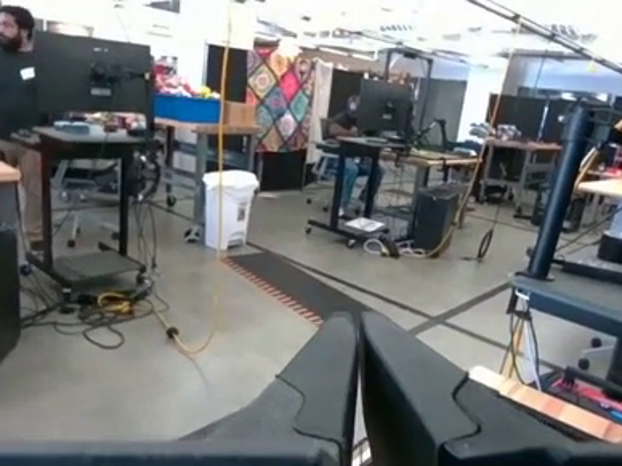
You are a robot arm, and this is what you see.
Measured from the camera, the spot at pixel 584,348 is 302.7 centimeters away.
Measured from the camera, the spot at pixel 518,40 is 529.5 centimeters away.
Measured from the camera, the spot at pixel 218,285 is 353.8 centimeters away.
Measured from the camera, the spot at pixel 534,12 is 511.4 centimeters away.
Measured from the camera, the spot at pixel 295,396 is 6.7 centimeters away.
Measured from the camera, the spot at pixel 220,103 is 410.1 centimeters away.
